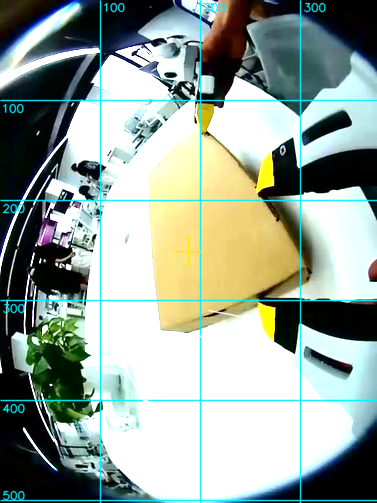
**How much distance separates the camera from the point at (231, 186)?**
145 millimeters, roughly.

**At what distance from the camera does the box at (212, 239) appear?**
I'd estimate 143 millimeters.

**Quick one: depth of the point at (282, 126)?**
215 millimeters or so.

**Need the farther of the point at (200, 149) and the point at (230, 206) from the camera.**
I think the point at (200, 149).

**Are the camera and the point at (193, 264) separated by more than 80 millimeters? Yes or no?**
Yes

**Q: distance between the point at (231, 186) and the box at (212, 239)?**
Approximately 53 millimeters.

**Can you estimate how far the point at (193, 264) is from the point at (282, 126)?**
Around 304 millimeters.

